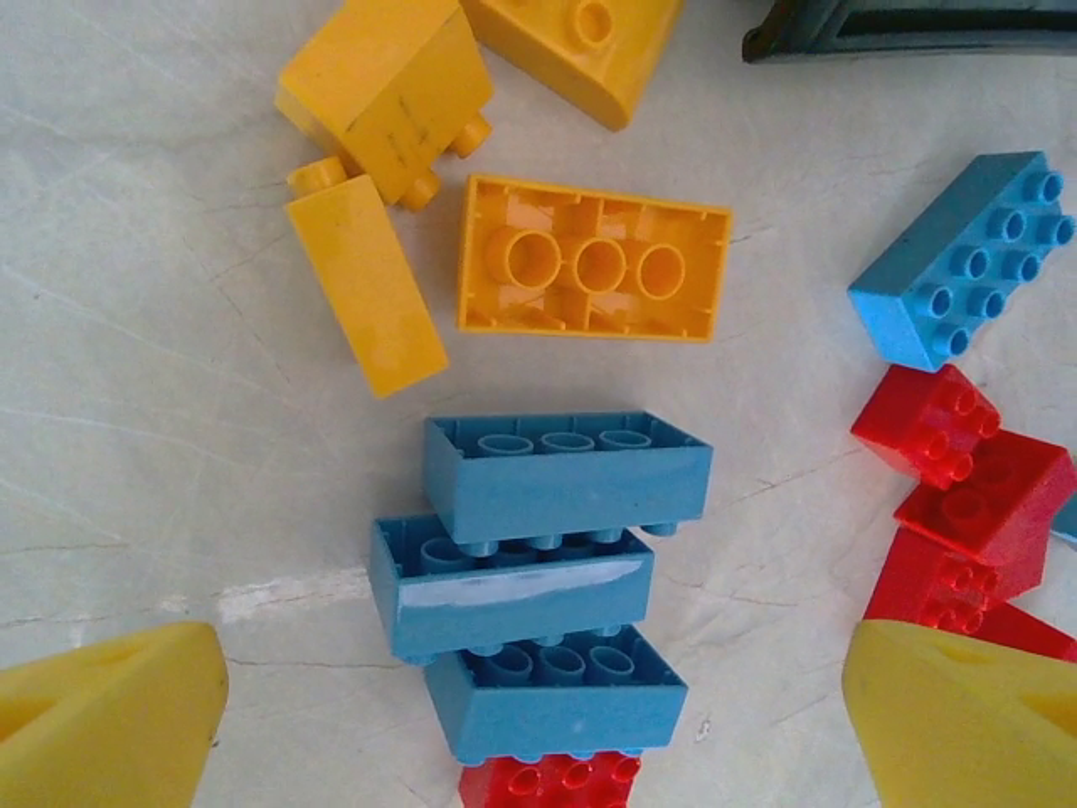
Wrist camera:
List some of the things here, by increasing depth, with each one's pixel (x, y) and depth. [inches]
- yellow toy brick: [384, 88]; 4.4 in
- yellow toy brick: [344, 226]; 4.5 in
- yellow toy brick: [599, 56]; 5.4 in
- blue toy brick: [433, 600]; 5.6 in
- yellow toy brick: [537, 258]; 5.6 in
- blue toy brick: [541, 480]; 5.7 in
- blue toy brick: [586, 694]; 6.5 in
- blue toy brick: [990, 233]; 7.4 in
- red toy brick: [928, 426]; 7.9 in
- red toy brick: [1007, 505]; 8.4 in
- red toy brick: [921, 581]; 9.1 in
- blue toy brick: [1064, 524]; 10.3 in
- red toy brick: [1008, 625]; 10.3 in

